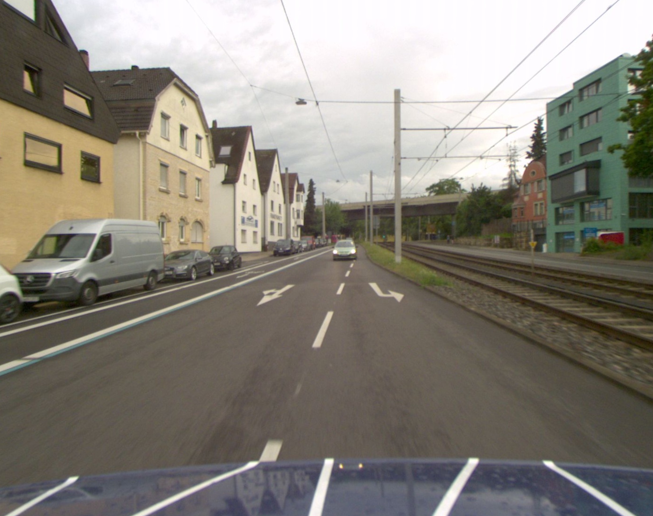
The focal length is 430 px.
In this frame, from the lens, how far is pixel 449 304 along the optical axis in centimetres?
1009

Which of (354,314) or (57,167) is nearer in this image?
(354,314)

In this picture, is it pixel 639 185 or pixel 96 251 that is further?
pixel 639 185

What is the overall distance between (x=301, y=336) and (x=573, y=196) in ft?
151

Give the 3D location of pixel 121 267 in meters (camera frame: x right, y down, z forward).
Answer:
(-6.34, 0.29, 13.33)

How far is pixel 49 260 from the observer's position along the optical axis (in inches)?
467

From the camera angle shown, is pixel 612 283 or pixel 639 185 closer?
pixel 612 283

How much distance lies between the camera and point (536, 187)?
61475mm

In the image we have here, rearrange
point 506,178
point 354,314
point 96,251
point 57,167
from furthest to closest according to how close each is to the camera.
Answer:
point 506,178 > point 57,167 > point 96,251 > point 354,314

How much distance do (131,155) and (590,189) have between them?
40.5 metres

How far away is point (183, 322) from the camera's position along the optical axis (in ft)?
30.6

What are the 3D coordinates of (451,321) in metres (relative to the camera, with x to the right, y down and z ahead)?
(2.47, 1.23, 8.38)

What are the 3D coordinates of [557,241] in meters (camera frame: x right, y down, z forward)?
(27.42, -2.01, 50.40)

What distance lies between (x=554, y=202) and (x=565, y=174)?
17.3ft

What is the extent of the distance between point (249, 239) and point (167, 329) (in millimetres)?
37406

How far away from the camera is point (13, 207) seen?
15906 mm

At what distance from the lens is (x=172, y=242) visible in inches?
1111

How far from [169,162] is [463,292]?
22.3 metres

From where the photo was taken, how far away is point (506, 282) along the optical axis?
50.6ft

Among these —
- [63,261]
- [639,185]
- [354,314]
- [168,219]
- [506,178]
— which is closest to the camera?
[354,314]

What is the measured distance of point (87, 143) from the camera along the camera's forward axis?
19.9m

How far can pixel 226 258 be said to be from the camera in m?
25.0

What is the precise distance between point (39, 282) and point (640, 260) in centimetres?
3242
